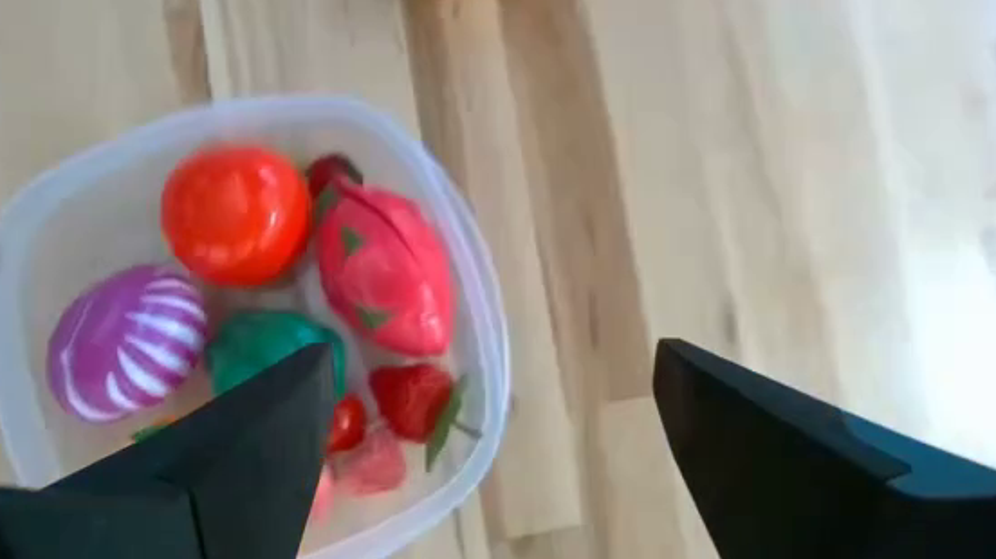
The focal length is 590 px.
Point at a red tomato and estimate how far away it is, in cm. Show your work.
Pixel: (237, 199)
Endpoints: (163, 215), (309, 215)
Apparent span = 309 - 163 = 146 px
Physical span ≈ 4.9 cm
Distance = focal length · physical span / apparent span = 590 · 4.9 / 146 = 19.8 cm
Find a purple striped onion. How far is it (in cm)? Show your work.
Pixel: (129, 338)
Endpoints: (97, 285), (156, 403)
Apparent span = √((156 - 97)² + (403 - 285)²) = 132 px
Physical span ≈ 4.5 cm
Distance = focal length · physical span / apparent span = 590 · 4.5 / 132 = 20.1 cm
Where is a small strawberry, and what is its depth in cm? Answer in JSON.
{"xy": [417, 390], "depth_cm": 21.3}
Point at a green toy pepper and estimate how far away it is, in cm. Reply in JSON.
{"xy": [260, 336], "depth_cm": 20.1}
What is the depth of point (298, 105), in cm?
25.3
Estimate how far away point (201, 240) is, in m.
0.197
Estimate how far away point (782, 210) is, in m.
0.274
